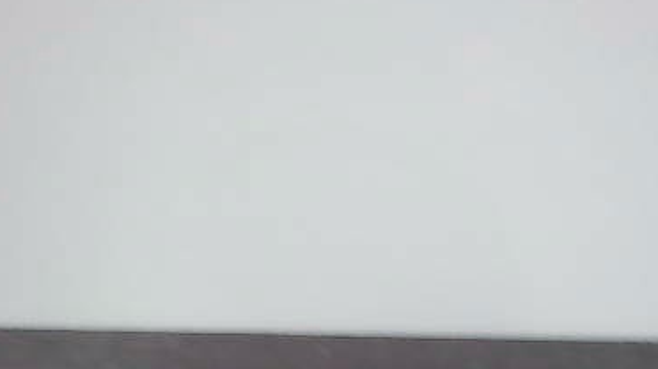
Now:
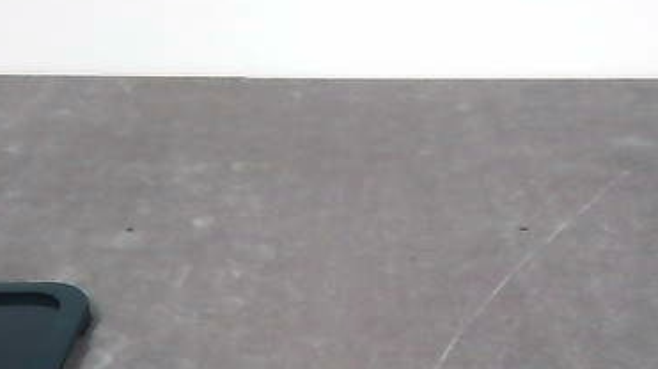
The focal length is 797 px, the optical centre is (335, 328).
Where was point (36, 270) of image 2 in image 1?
out of view
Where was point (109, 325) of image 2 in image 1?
out of view
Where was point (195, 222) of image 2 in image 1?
out of view
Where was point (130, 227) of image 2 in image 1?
out of view
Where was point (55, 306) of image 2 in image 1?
out of view
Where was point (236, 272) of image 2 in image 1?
out of view
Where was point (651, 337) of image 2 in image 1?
out of view
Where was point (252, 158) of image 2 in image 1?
out of view
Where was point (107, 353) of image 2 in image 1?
out of view
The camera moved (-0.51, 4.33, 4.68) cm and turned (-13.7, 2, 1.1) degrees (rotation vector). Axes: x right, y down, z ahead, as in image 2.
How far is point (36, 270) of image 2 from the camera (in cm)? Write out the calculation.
Match in image 1: out of view, so can't triangulate
Estimated depth ≈ 40.9 cm
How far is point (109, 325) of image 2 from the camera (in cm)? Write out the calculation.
Match in image 1: out of view, so can't triangulate
Estimated depth ≈ 37.0 cm
